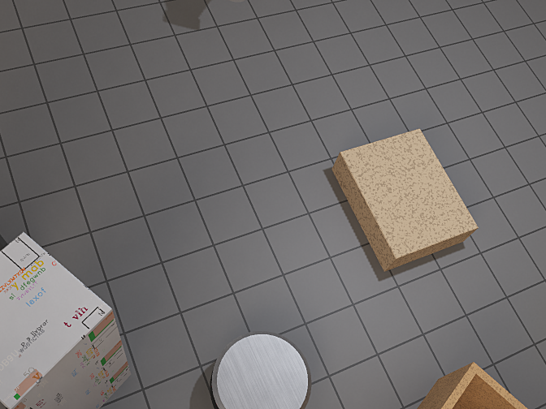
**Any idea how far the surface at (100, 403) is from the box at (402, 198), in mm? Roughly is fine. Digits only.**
338

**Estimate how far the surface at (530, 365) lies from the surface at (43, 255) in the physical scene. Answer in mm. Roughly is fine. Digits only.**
466

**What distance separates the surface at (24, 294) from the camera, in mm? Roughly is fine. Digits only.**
345

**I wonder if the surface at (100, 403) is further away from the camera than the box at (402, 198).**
no

